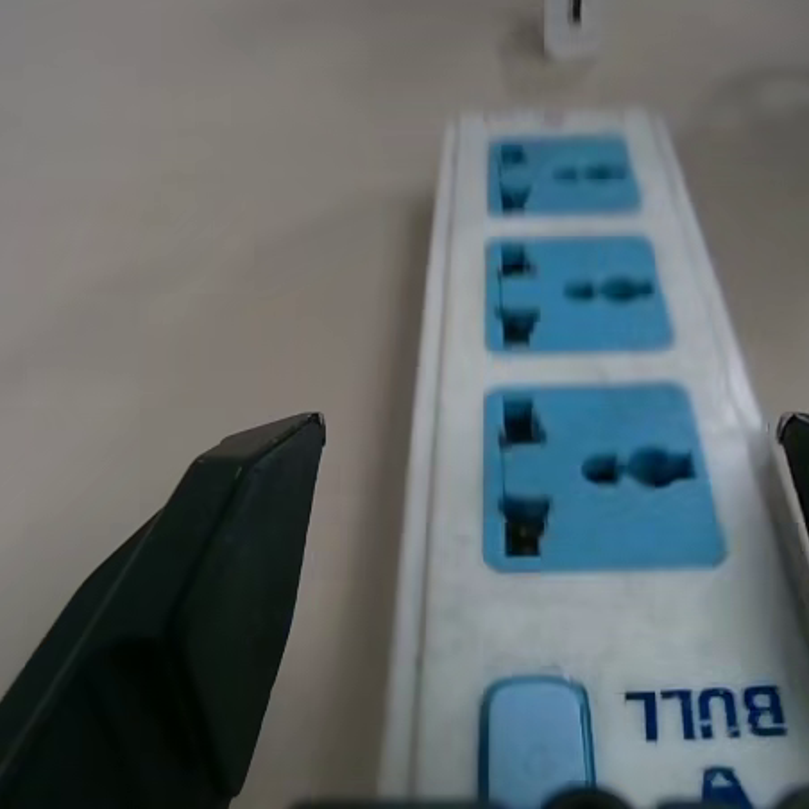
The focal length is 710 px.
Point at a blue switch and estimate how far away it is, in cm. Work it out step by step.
Pixel: (537, 754)
Edges: (480, 742), (591, 742)
Span in the image = 591 - 480 = 111 px
True span ≈ 1.2 cm
Depth = focal length · true span / span in the image = 710 · 1.2 / 111 = 7.7 cm
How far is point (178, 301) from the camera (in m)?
0.18
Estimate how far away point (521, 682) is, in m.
0.08
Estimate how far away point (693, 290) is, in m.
0.13
